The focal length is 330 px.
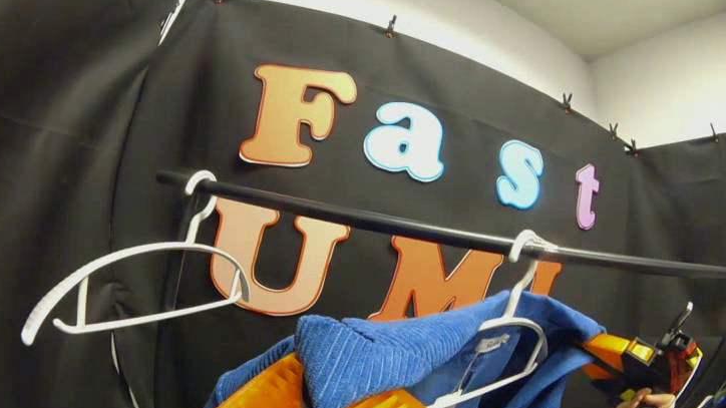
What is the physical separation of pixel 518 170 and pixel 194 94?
3.348ft

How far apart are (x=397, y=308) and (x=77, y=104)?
3.190 feet

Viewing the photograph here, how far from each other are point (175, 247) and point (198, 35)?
0.824m

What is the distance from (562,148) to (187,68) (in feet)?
4.321

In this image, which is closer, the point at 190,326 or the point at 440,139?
the point at 190,326

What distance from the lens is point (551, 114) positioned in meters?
1.068

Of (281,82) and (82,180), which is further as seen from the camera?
(281,82)

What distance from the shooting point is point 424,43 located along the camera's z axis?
951mm

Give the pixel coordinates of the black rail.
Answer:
[384,222]

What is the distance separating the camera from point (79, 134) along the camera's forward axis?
494 millimetres

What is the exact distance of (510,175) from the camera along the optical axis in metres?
0.950

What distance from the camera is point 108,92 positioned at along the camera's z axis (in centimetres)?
56.6

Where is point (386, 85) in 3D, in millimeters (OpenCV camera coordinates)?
(77, -394, 888)

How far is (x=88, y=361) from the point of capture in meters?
0.514

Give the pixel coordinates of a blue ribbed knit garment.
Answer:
[406,355]

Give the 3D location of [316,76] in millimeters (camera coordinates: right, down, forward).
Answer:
(-123, -405, 827)

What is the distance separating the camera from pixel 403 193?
0.849m

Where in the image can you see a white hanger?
[510, 332]

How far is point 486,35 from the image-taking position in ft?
3.622
